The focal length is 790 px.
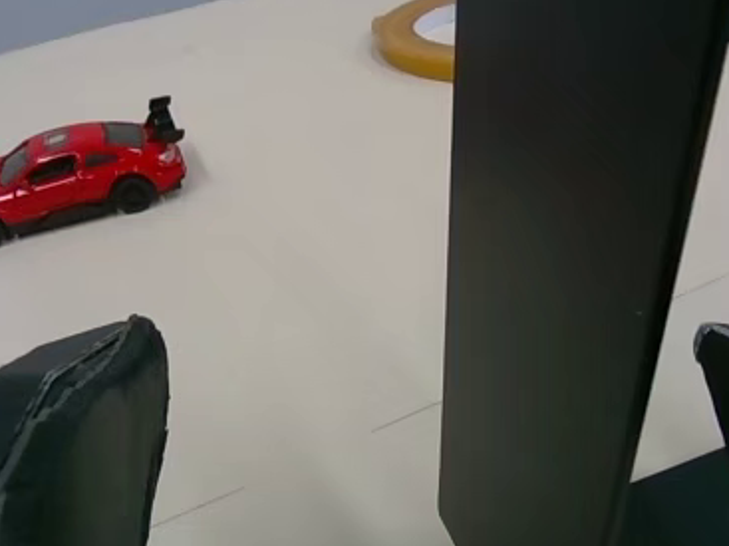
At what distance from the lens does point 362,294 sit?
253 mm

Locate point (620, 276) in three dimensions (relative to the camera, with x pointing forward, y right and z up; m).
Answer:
(0.083, 0.027, 0.000)

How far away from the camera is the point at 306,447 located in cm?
20.0

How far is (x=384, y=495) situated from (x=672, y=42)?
0.445ft

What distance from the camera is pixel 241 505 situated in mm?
186

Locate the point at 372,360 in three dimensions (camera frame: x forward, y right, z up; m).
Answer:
(0.226, 0.002, -0.025)

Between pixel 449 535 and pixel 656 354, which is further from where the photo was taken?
pixel 449 535

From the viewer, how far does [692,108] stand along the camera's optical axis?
0.073m

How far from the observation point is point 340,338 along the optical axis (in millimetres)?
236

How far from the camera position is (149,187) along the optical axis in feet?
1.023

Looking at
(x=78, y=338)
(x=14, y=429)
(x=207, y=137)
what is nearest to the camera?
(x=14, y=429)

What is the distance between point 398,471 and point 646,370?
114 mm

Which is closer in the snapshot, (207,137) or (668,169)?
(668,169)

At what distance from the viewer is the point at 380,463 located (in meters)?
0.193

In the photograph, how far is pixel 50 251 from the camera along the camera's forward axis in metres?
0.298

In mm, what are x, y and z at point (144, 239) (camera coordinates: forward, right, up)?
(298, -84, 13)

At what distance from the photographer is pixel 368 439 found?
0.200 metres

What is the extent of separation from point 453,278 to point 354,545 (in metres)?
0.075

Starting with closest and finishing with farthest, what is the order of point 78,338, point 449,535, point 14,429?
1. point 14,429
2. point 78,338
3. point 449,535

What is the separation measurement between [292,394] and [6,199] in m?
0.156

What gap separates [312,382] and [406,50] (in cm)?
23.2

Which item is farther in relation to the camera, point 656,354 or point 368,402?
point 368,402
